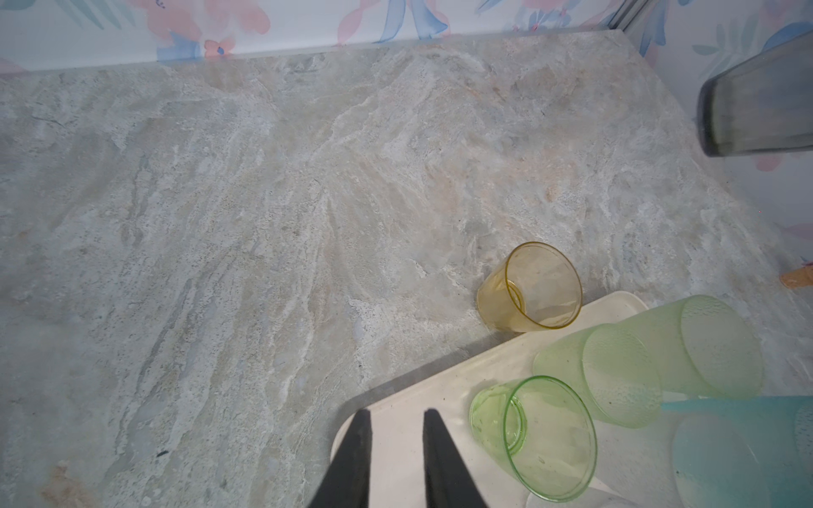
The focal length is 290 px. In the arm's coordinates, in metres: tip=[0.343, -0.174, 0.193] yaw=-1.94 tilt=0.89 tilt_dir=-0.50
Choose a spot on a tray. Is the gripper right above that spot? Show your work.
Tray: at (444, 392)
Where the gripper would land: (364, 405)
Gap right in the picture ≈ 0.077 m
Gap up in the picture ≈ 0.009 m
Picture right, in the arm's axes = (cos(yaw), sin(yaw)) = (cos(-1.94), sin(-1.94)) = (-0.361, -0.933)
Picture up, in the arm's axes = (-sin(yaw), cos(yaw)) = (0.933, -0.361)
Move = gap right × picture right + gap up × picture up = 0.077 × (-0.361, -0.933) + 0.009 × (0.933, -0.361) = (-0.019, -0.075) m
Target = tip + move = (0.343, -0.174) + (-0.019, -0.075) = (0.324, -0.249) m
Distance to move = √((-0.019)² + (-0.075)²) = 0.077 m
Lined up (within 0.02 m)? 0.077 ≥ 0.02, so no
